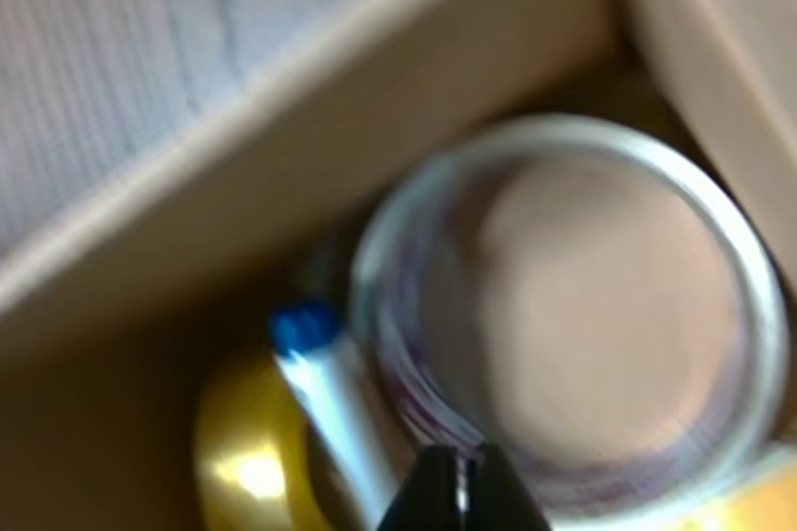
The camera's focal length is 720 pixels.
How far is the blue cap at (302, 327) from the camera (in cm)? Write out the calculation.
Physical span ≈ 1.3 cm
Edges: (273, 335), (339, 319)
Span in the image = √((339 − 273)² + (335 − 319)²) = 68 px
Depth = focal length × physical span ÷ span in the image = 720 × 1.3 ÷ 68 = 13.8 cm
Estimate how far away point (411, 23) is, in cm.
8.1
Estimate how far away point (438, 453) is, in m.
0.087
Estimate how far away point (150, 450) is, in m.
0.151
